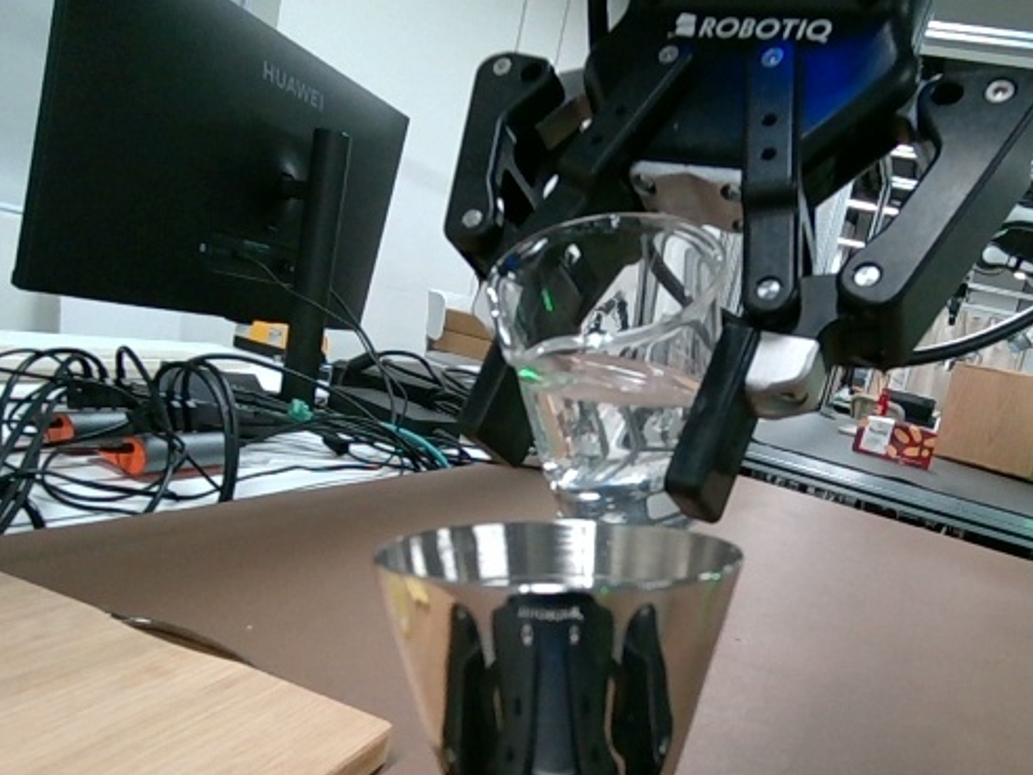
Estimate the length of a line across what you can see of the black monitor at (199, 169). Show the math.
True size ≈ 32.9 cm
Opposite edges: (143, 306), (261, 23)
Size in pixels = √((261 - 143)² + (306 - 23)²) = 307 px
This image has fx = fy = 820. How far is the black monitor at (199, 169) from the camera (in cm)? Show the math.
Depth = focal length · true size / size in pixels = 820 · 32.9 / 307 = 87.9 cm
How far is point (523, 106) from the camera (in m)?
0.23
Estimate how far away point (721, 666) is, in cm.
51.7
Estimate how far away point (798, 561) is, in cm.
83.7
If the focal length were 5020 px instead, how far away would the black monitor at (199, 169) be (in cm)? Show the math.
Depth = focal length · true size / size in pixels = 5020 · 32.9 / 307 = 538.0 cm
